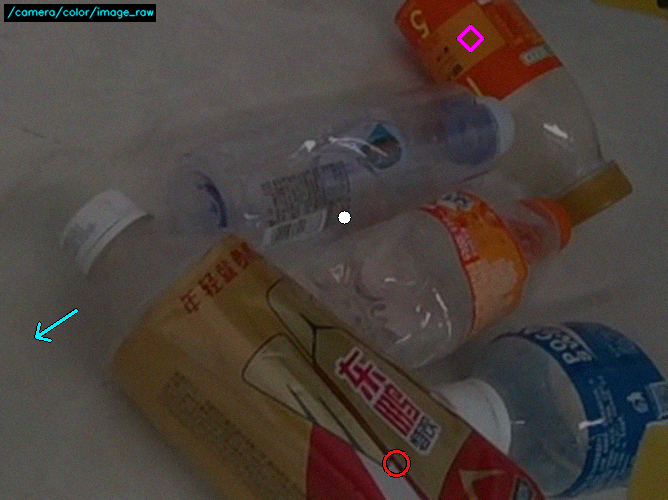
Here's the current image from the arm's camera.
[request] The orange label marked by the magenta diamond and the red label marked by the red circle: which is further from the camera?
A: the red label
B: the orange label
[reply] B
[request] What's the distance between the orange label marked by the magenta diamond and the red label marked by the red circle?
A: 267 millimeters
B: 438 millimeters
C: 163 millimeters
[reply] A
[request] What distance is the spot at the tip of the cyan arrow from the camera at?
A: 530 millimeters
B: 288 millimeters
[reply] B
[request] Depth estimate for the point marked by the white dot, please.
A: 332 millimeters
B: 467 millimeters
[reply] A
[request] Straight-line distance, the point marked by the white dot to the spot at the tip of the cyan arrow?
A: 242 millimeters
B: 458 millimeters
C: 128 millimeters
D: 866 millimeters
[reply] C
